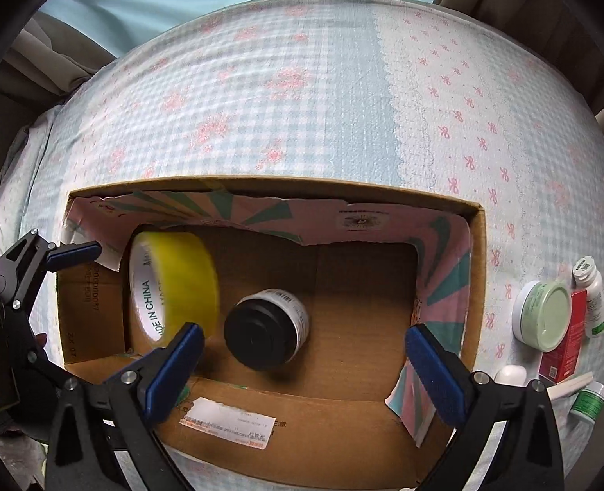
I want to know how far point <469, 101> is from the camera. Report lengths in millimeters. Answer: Estimated at 198 mm.
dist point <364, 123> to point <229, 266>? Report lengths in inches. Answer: approx 7.8 in
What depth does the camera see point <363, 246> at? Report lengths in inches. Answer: It's roughly 7.7 in from the lens.
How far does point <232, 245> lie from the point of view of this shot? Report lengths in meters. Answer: It's about 0.216 m away.
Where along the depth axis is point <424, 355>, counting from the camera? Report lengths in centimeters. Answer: It's about 8.6 cm away.
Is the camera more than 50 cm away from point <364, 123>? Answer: No
